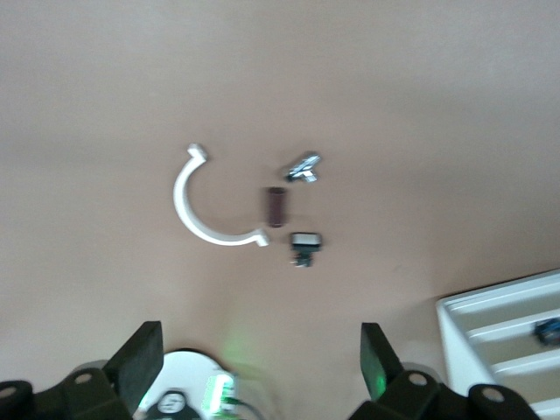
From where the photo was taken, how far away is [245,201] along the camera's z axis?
56.4 centimetres

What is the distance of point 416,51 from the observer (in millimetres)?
463

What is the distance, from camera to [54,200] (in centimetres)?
56.8

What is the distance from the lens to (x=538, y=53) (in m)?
0.462

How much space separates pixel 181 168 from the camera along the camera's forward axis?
54.0 centimetres

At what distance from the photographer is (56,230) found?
593 mm

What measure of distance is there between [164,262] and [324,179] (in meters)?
0.327

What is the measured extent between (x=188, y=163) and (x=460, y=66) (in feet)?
1.369

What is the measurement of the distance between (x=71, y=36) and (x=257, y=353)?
643mm

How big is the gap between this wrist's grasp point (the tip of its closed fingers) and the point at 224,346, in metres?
0.597

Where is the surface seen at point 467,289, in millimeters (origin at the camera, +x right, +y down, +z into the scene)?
(350, 143, 638)

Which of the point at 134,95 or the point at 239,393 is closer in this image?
the point at 134,95

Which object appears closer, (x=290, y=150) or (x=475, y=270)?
(x=290, y=150)

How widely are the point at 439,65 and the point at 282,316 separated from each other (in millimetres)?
507

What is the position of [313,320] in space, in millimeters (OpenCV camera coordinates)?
(62, 213, 675)

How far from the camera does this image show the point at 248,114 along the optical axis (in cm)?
50.3

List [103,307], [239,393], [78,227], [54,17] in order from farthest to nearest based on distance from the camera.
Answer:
[239,393] > [103,307] > [78,227] > [54,17]

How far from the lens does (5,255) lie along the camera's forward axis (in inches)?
24.26

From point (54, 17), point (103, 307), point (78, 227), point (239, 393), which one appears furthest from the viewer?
point (239, 393)

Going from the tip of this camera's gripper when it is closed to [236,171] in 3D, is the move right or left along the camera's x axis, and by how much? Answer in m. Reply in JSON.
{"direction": "left", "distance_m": 0.063}

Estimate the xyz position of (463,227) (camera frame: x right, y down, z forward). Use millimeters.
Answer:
(311, 23, 581)

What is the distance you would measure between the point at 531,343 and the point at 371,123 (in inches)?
17.29

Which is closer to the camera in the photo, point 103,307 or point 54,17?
point 54,17

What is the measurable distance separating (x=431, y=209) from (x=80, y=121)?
576 mm

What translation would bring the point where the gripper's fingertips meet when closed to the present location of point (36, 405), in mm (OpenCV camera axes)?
(-62, -6, -65)

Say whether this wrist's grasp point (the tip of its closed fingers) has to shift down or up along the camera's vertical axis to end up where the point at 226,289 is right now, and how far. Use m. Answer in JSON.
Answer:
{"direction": "down", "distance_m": 0.081}

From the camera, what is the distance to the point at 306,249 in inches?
22.29
